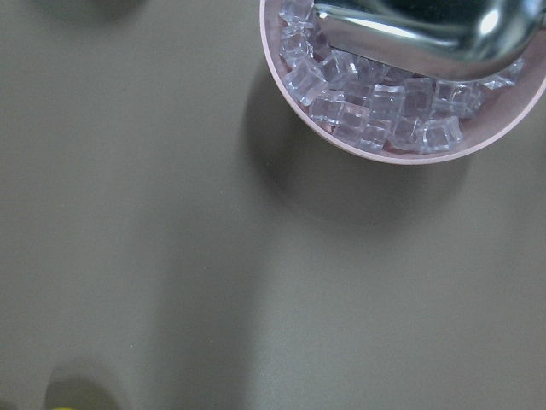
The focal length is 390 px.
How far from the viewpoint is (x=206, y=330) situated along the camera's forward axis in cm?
33.8

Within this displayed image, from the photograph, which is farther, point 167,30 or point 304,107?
point 167,30

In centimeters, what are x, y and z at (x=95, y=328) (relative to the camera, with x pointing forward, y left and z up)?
(34.2, 15.4, -10.8)

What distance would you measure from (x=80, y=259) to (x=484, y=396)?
0.362 m

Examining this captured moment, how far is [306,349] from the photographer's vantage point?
0.334 metres

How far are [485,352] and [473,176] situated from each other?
14.8 centimetres

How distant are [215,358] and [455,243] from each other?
0.742ft

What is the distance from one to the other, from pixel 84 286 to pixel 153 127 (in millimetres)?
151

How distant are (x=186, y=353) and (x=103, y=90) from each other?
0.790ft

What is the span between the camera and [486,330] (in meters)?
0.329

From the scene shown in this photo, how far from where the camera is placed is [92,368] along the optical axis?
34.0 centimetres

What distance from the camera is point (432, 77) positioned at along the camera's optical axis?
27.0cm

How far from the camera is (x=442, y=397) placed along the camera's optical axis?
32.8 cm

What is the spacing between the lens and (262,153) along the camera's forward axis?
343 millimetres

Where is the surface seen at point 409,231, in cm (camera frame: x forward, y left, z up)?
(33.5, -11.5, -2.3)

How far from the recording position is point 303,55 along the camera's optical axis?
286 millimetres

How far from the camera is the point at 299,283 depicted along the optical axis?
1.105 feet

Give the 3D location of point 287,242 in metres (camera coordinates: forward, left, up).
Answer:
(0.339, -0.012, -0.033)

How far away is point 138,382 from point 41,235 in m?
0.154

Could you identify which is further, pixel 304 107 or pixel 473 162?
pixel 473 162
